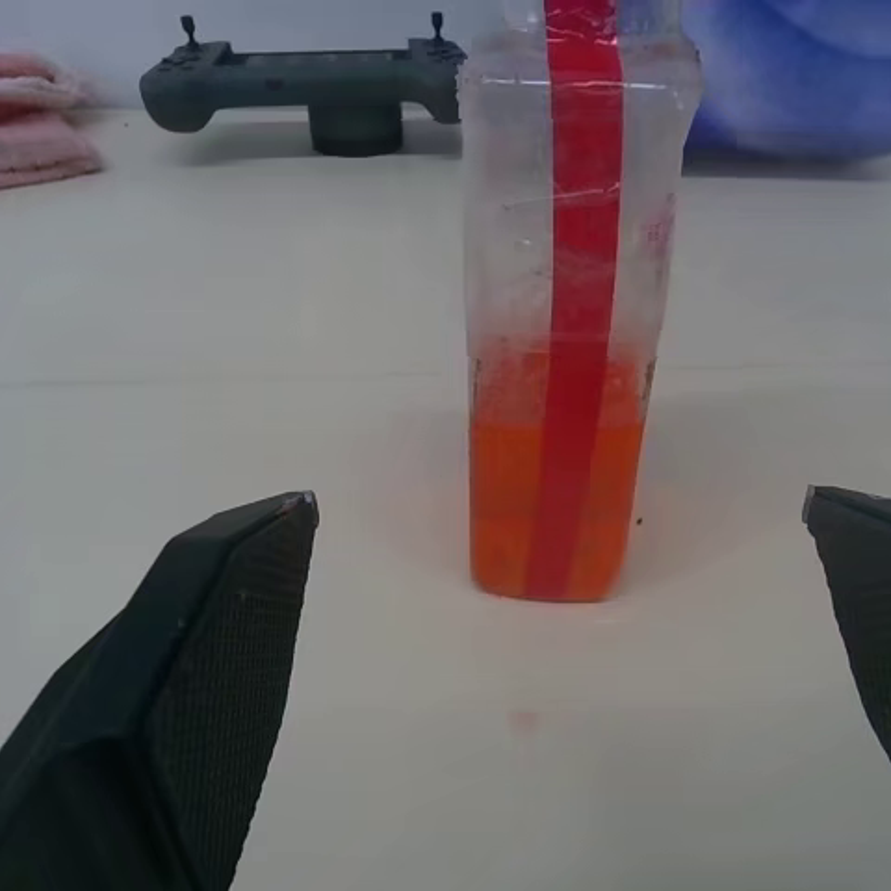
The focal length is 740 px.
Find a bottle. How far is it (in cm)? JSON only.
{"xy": [581, 91], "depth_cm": 13.8}
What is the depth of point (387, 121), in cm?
49.7
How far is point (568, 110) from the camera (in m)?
0.14
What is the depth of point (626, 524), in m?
0.20
